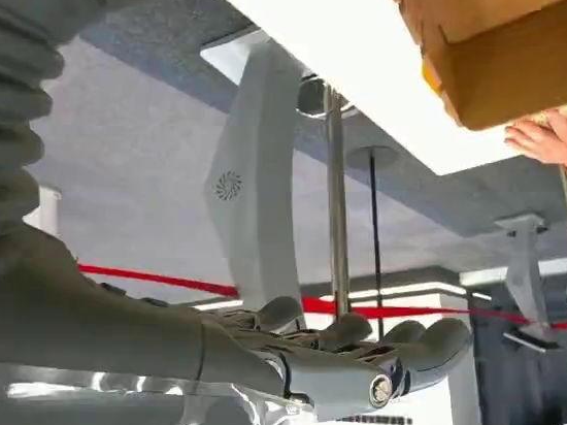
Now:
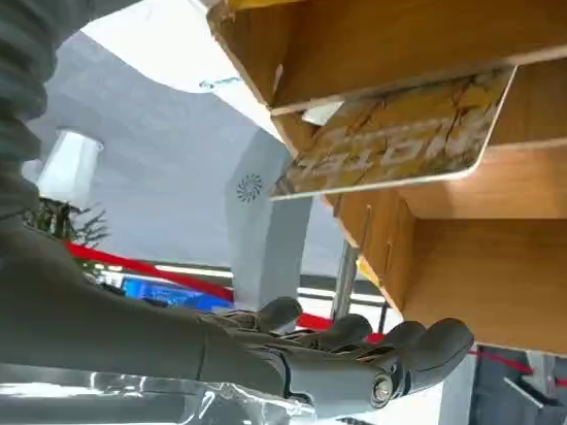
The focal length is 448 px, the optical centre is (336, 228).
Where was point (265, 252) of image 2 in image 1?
[258, 243]
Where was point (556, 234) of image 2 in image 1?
out of view
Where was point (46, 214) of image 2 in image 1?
hidden
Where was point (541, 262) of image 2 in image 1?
out of view
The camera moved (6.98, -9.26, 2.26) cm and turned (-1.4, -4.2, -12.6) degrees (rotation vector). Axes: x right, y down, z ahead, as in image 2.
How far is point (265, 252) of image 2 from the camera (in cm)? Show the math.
In image 1: (258, 243)
Lens distortion: small
Without the rotation = (258, 243) rotated by (1.4, 4.2, 12.6) degrees = (291, 218)
Shift in y = 218 - 252 = -34 px
Pixels from centre = 218 - 228 = -10 px
Depth = (focal length * move down - pixels from centre * move ahead) / shift = (448 * (-9.26) - (-10) * 2.26) / (-34) = (-4148.48 - (-22.6)) / (-34) = -4125.88 / (-34) = 121.3 cm
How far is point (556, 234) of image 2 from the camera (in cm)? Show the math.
In image 1: out of view, so can't triangulate
Depth ~ 20.0 cm
